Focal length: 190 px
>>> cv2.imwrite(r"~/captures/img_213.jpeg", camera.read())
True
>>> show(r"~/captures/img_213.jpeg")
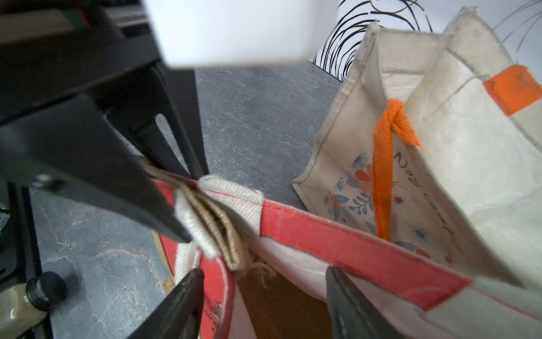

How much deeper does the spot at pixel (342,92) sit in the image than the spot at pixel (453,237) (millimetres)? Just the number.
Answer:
48
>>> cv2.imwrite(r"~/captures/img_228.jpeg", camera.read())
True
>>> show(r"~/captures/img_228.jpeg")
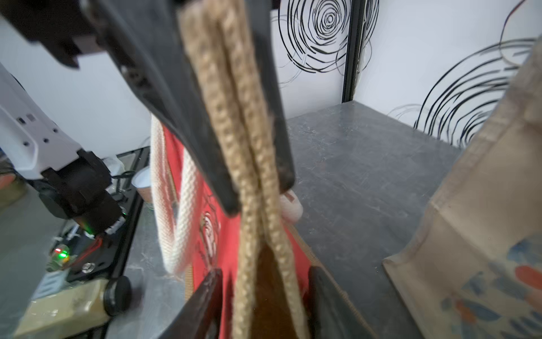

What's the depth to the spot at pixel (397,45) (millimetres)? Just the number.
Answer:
549
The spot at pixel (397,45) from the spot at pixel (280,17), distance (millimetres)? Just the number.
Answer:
350
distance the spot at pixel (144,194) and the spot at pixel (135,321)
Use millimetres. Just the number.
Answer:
202
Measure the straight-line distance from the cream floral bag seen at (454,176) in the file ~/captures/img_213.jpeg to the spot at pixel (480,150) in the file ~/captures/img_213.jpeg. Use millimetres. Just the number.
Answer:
32
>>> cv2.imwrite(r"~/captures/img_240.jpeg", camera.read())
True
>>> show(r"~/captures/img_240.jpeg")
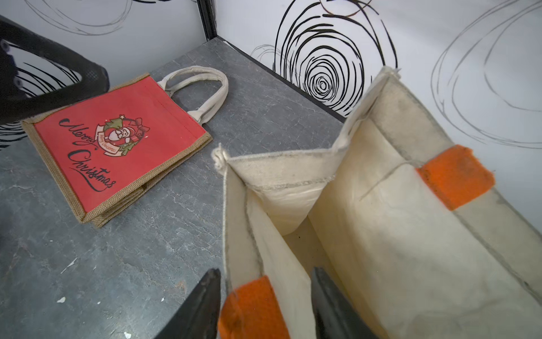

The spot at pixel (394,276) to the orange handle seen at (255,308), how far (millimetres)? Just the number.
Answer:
160
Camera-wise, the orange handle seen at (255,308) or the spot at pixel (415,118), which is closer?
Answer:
orange handle seen at (255,308)
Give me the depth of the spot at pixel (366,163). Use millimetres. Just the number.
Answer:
162
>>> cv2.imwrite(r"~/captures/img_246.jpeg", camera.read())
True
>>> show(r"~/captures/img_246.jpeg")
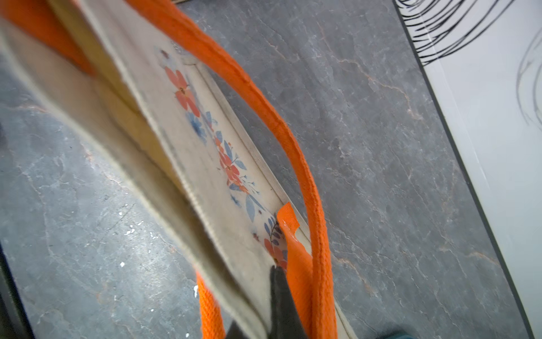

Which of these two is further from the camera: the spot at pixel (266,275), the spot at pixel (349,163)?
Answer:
spot at pixel (349,163)
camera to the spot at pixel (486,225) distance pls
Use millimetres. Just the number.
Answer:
378
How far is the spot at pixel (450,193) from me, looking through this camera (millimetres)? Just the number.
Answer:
362
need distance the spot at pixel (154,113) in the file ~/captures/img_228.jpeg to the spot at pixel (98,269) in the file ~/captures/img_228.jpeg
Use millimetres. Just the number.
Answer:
364
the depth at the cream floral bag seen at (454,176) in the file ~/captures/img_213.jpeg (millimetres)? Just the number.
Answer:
208
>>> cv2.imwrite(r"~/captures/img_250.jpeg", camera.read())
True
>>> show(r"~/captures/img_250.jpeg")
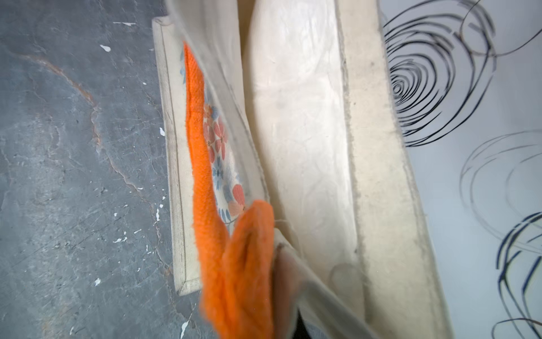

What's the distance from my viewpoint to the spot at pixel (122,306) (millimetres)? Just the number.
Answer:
200
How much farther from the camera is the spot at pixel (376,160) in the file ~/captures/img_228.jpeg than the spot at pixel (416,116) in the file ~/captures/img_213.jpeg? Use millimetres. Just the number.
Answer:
201
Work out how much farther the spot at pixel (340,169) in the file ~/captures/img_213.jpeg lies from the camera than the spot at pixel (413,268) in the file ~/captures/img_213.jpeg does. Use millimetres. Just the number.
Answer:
171
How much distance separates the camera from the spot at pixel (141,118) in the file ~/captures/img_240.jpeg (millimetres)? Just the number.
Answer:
413
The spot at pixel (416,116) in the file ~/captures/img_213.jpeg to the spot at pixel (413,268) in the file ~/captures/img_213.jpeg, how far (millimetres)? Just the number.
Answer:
209
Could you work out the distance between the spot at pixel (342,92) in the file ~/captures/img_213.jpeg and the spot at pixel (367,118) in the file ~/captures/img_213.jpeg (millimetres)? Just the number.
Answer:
37
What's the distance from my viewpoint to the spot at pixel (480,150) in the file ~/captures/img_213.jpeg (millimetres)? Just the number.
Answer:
195
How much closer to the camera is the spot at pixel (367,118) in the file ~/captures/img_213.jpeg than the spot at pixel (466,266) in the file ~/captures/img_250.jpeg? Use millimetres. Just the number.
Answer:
222
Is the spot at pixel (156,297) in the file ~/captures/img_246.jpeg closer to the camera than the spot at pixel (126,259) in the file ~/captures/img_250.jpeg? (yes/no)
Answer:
No.
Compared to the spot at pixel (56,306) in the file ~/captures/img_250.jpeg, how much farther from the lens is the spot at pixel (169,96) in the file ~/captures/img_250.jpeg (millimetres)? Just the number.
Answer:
78
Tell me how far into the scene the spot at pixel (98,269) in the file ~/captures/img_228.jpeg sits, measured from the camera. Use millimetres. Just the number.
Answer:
302
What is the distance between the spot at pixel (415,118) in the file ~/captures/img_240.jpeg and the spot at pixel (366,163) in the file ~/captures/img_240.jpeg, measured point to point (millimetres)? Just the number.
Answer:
47
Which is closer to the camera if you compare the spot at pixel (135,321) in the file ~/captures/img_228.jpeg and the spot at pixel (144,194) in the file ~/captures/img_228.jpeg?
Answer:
spot at pixel (135,321) in the file ~/captures/img_228.jpeg
